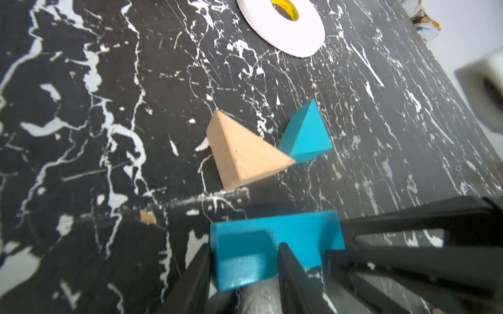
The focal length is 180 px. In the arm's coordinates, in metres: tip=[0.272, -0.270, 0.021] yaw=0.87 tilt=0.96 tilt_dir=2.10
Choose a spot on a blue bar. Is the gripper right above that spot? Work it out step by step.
Blue bar: pixel (272, 231)
Where the gripper would land: (246, 252)
Offset right in the image: about 0.009 m
Offset up in the image: about 0.010 m
Image right, in the arm's axes = (cos(yaw), sin(yaw)) = (cos(0.87), sin(0.87)) = (0.645, 0.764)
Image up, in the arm's axes = (-sin(yaw), cos(yaw)) = (-0.764, 0.645)
Move = offset right * image right + offset up * image up = 0.009 * (0.645, 0.764) + 0.010 * (-0.764, 0.645) = (-0.002, 0.013) m
Target = tip + move = (0.272, -0.270) + (-0.002, 0.013) = (0.270, -0.257) m
Distance to move = sqrt((-0.002)^2 + 0.013^2) = 0.013 m
Lined up (within 0.02 m)? 0.013 < 0.02, so yes
